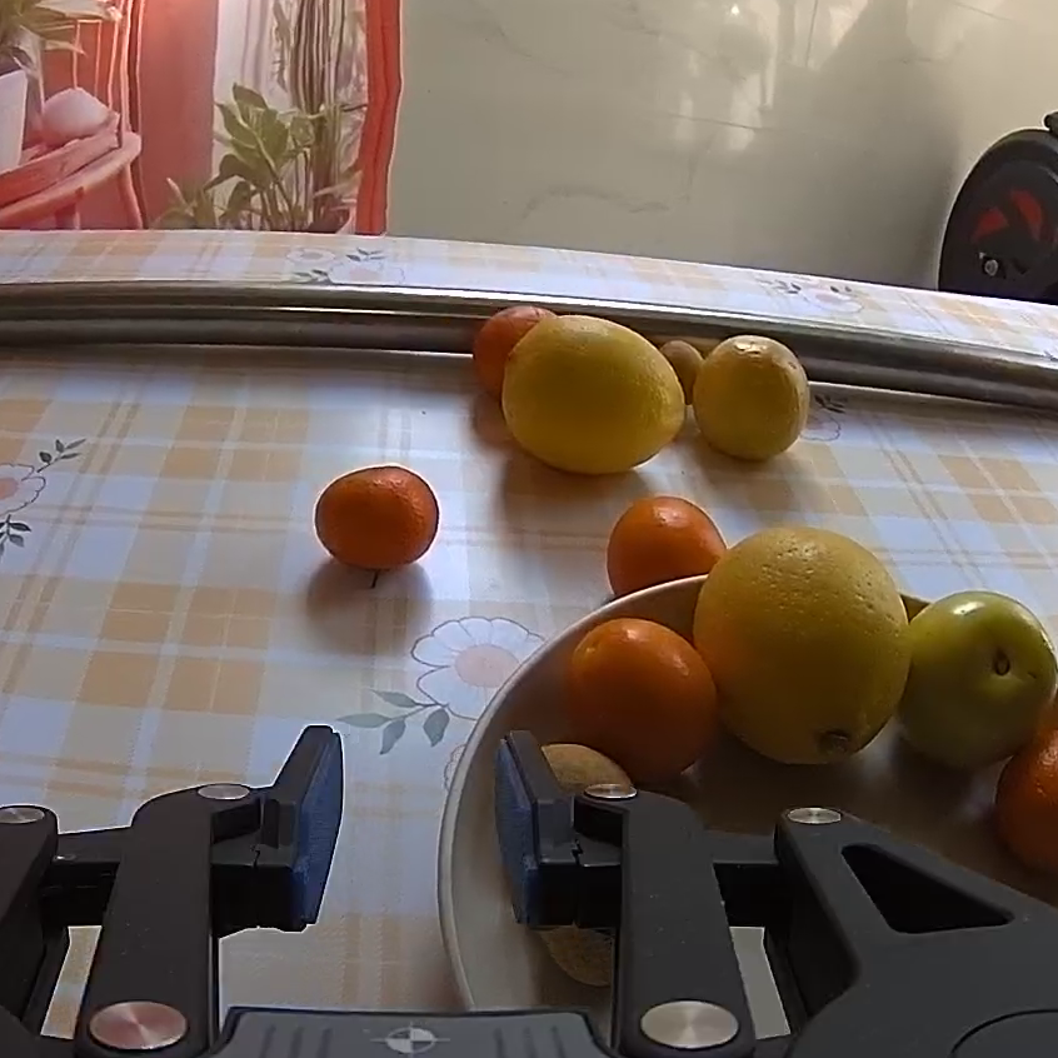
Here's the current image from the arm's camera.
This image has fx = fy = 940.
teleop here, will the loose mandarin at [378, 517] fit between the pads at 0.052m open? Yes.
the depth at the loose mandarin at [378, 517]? It's roughly 265mm from the lens.
